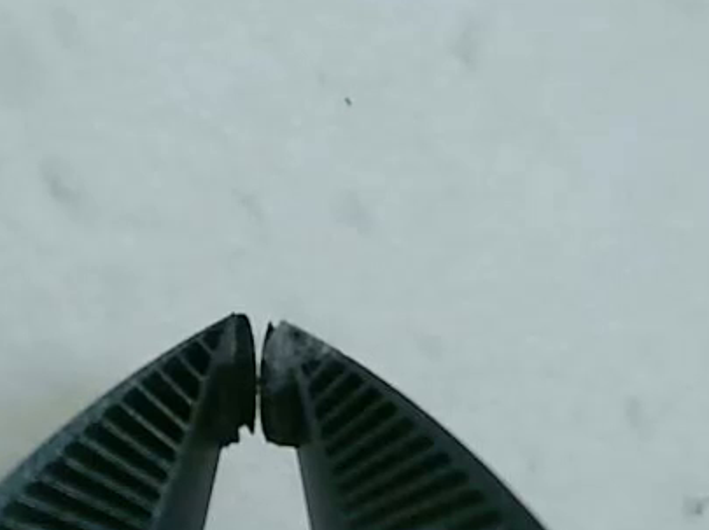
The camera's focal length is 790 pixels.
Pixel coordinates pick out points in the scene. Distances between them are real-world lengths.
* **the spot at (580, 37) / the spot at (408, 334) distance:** 10.0 cm.
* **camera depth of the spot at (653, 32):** 23.2 cm.
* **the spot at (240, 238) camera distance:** 18.0 cm.
